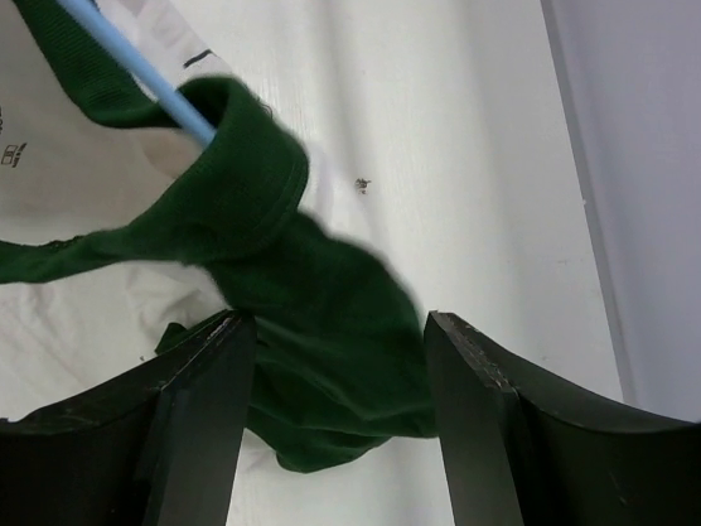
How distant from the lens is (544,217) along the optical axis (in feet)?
1.691

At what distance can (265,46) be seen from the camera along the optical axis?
0.431 meters

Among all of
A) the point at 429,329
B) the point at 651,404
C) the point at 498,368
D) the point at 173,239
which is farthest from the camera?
the point at 651,404

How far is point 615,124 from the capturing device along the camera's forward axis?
0.533 metres

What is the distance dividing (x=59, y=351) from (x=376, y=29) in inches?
15.39

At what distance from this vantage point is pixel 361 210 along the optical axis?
0.437 meters

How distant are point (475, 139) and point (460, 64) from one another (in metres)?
0.081

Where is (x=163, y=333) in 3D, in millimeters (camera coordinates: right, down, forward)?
(-137, 52, 360)

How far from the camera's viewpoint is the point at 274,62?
1.415ft

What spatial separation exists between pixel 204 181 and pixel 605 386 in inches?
20.28

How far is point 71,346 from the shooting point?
33.7 centimetres

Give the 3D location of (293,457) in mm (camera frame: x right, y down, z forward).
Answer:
(-41, 137, 352)

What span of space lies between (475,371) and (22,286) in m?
0.341

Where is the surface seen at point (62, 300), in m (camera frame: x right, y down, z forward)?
(-0.200, 0.026, 0.338)

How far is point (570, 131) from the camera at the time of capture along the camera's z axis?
555 mm

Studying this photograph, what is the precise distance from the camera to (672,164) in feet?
1.582

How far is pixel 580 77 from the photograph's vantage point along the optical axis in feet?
1.861

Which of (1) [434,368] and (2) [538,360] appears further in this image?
(2) [538,360]

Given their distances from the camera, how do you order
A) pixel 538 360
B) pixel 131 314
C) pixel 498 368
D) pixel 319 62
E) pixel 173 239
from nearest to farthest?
pixel 498 368 < pixel 173 239 < pixel 131 314 < pixel 319 62 < pixel 538 360

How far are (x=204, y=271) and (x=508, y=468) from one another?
93 mm

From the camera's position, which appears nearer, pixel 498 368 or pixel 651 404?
pixel 498 368

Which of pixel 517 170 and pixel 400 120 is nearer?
pixel 400 120

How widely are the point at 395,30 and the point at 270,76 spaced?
0.143m
